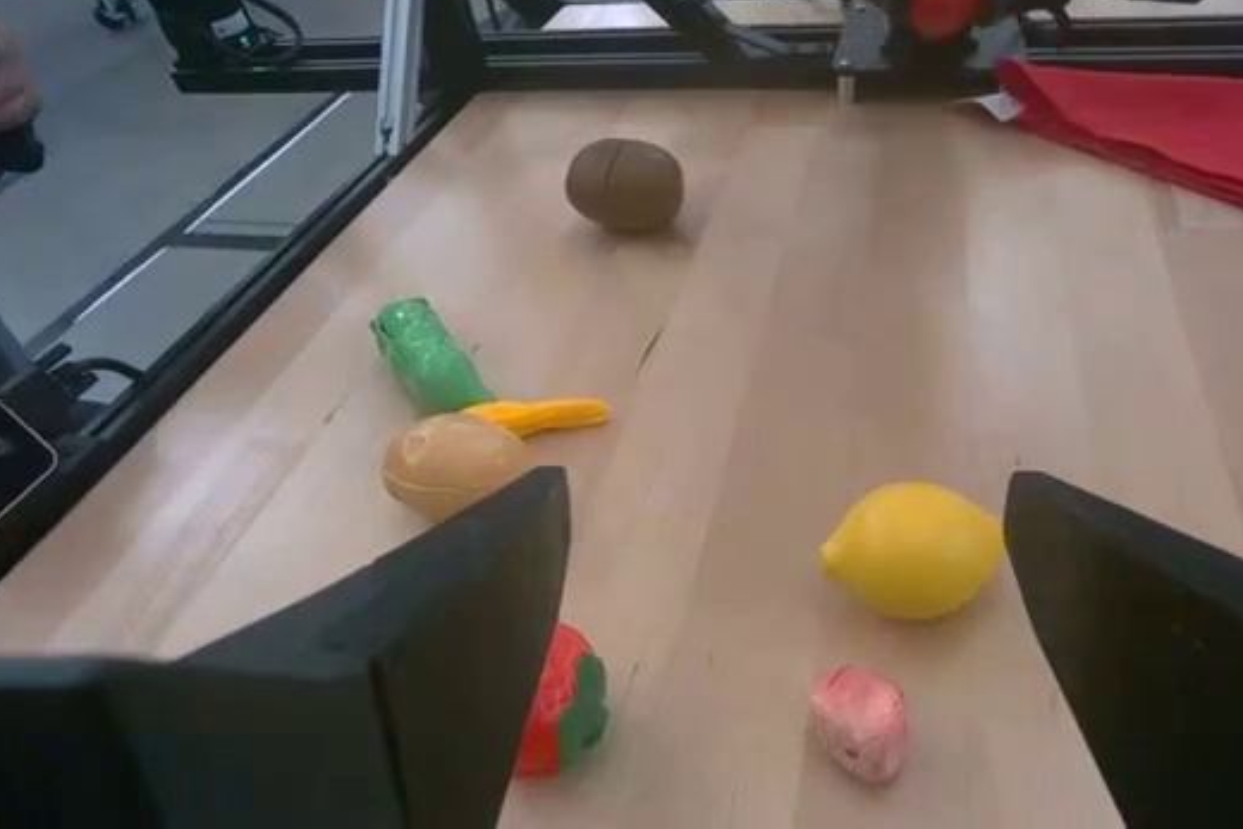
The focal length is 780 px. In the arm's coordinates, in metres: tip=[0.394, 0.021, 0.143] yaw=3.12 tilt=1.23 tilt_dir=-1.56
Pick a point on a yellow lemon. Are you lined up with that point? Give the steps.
Yellow lemon: pixel (911, 550)
Where the gripper would land if lowered straight down: below the picture
Gap right in the picture ≈ 0.041 m
Gap up in the picture ≈ 0.079 m
Picture right, in the arm's axes = (cos(yaw), sin(yaw)) = (cos(3.12), sin(3.12)) = (-1.000, 0.022)
Picture up, in the arm's axes = (-sin(yaw), cos(yaw)) = (-0.022, -1.000)
Move = gap right × picture right + gap up × picture up = 0.041 × (-1.000, 0.022) + 0.079 × (-0.022, -1.000) = (-0.043, -0.078) m
New position = tip + move = (0.394, 0.021) + (-0.043, -0.078) = (0.351, -0.057) m
Length of the move = √((-0.043)² + (-0.078)²) = 0.089 m
Lined up (within 0.02 m)? 0.089 ≥ 0.02, so no
